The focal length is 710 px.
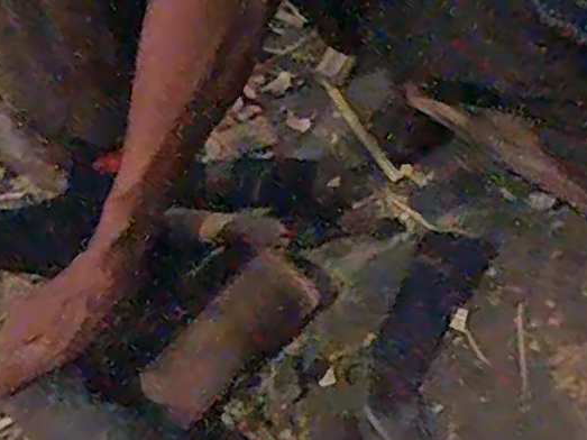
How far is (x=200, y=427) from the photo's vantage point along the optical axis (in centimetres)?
55.7

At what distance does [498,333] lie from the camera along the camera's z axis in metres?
0.597

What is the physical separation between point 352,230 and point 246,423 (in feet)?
0.645

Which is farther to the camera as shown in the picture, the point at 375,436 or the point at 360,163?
the point at 360,163

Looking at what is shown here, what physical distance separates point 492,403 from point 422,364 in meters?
0.061

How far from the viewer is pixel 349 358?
59.0 cm

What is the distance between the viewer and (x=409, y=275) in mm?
621

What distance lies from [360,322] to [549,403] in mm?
160

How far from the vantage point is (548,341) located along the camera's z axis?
59.5 centimetres

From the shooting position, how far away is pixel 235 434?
0.557 meters

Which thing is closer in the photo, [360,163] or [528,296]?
[528,296]

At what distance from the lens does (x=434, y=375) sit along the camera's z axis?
1.918 ft

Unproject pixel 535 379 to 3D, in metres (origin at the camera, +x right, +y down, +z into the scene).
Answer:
(0.194, 0.128, 0.583)

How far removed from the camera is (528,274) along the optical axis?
613mm

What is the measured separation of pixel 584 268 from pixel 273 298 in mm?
262

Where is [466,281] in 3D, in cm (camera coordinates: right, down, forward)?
(14.7, 5.2, 61.5)

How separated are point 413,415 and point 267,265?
0.174 m

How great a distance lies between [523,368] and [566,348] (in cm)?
3.9

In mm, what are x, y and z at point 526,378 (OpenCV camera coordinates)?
(187, 127, 583)

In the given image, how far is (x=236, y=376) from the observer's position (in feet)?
1.901

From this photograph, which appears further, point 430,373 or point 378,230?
point 378,230
